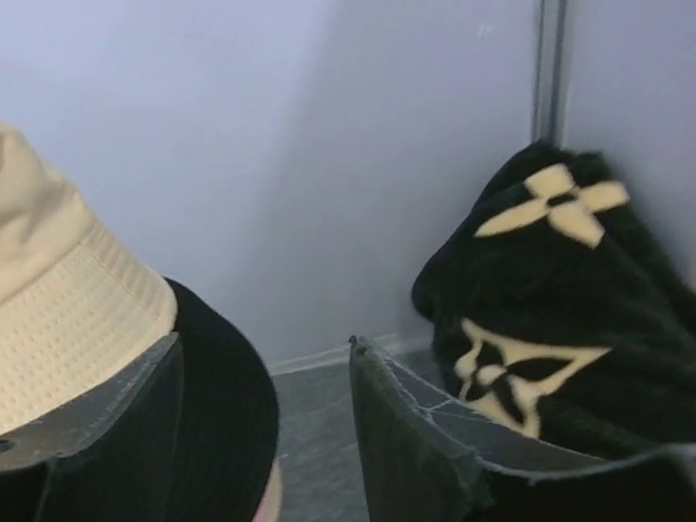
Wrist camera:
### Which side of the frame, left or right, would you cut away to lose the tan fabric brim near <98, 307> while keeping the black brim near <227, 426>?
left

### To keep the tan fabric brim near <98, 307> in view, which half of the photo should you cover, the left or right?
right

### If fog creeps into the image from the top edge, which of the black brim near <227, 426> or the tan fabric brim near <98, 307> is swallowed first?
the tan fabric brim

